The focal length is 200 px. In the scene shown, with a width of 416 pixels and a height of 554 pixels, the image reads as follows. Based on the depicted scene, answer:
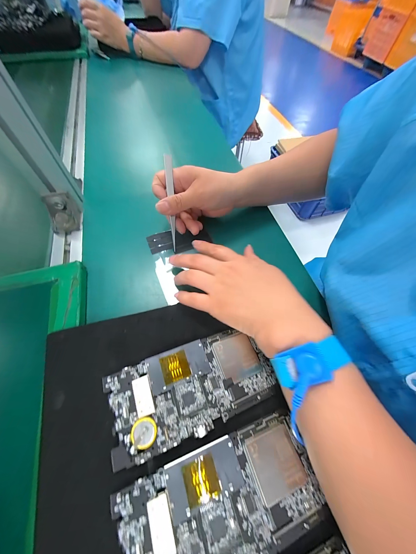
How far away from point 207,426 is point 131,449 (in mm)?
63

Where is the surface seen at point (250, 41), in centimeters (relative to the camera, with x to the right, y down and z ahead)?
(15.3, -84.8, 71.0)

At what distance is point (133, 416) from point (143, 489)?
0.158 feet

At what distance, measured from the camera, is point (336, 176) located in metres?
0.259

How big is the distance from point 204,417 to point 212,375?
0.035 m

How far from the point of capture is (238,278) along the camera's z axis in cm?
19.9

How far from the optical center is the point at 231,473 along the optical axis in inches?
6.13

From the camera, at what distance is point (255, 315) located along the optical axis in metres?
0.181

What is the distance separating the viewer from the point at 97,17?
22.27 inches

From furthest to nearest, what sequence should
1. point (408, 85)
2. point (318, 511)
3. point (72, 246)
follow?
point (72, 246) → point (408, 85) → point (318, 511)

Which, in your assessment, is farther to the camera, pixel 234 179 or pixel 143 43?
pixel 143 43

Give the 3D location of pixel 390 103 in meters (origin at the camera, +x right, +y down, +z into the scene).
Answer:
(0.184, -0.175, 0.199)

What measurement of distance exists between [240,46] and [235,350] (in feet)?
3.333

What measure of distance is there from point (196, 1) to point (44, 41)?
0.454 metres

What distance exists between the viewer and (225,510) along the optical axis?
0.484 feet

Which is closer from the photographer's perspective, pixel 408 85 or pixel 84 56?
pixel 408 85

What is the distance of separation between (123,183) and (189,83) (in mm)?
433

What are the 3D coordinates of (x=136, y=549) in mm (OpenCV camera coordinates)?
(-48, 184, 133)

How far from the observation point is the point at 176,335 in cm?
21.8

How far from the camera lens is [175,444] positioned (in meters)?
0.162

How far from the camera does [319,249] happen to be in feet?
4.542

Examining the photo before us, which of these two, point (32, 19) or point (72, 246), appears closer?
point (72, 246)

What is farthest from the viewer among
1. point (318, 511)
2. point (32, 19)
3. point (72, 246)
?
point (32, 19)
